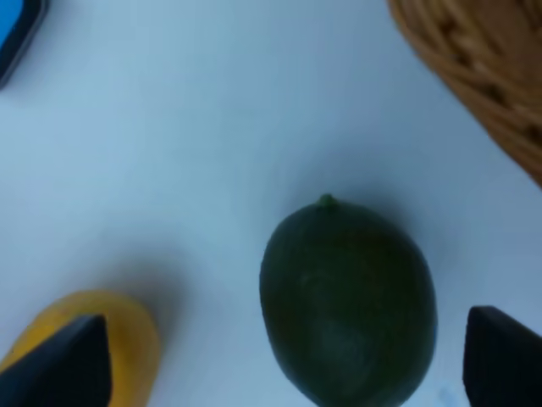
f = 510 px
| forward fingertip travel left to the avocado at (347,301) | 2.7 centimetres |
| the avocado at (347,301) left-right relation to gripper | Right |
